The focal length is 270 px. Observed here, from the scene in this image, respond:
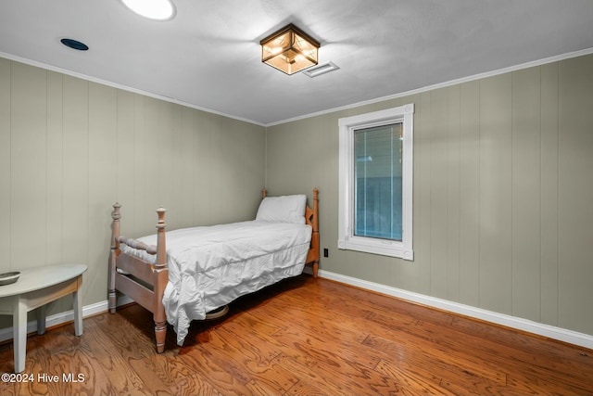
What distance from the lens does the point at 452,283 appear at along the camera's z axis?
2.67m

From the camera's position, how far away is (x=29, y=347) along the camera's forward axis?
80.1 inches

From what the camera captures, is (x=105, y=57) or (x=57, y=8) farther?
(x=105, y=57)

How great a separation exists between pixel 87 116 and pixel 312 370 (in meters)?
2.92

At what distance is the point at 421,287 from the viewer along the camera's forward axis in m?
2.86

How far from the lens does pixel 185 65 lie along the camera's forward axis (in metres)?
2.28

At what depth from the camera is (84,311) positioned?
2492mm

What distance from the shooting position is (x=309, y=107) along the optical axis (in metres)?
3.44

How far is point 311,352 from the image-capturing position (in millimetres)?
1991

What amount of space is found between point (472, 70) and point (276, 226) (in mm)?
2506

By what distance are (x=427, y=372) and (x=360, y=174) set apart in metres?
2.21

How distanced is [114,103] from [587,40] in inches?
157

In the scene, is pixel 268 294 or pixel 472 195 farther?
pixel 268 294

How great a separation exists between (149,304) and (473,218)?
2951 millimetres

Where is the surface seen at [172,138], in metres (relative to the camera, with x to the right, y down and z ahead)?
(-1.45, -0.69, 3.12)

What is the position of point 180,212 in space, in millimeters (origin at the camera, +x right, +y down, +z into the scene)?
(-1394, 178, 3195)

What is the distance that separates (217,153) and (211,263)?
1.82m

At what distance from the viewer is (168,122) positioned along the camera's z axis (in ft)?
10.1

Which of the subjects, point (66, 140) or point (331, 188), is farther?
point (331, 188)

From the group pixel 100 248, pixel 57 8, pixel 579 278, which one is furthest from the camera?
pixel 100 248

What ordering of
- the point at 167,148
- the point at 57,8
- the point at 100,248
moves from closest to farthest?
the point at 57,8 → the point at 100,248 → the point at 167,148

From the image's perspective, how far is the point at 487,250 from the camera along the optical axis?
248cm

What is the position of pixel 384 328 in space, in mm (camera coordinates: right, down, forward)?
(771, 1151, 2348)
